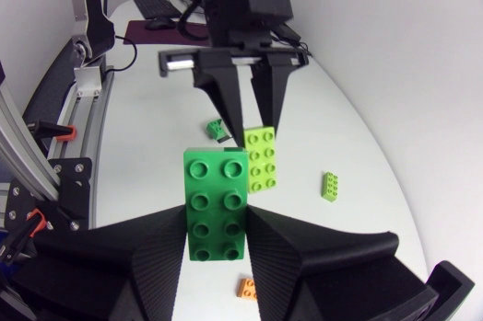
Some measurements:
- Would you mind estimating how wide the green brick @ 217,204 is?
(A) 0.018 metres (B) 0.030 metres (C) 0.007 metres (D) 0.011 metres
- (B) 0.030 metres
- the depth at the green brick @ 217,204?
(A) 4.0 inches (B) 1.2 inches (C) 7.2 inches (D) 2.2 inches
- (A) 4.0 inches
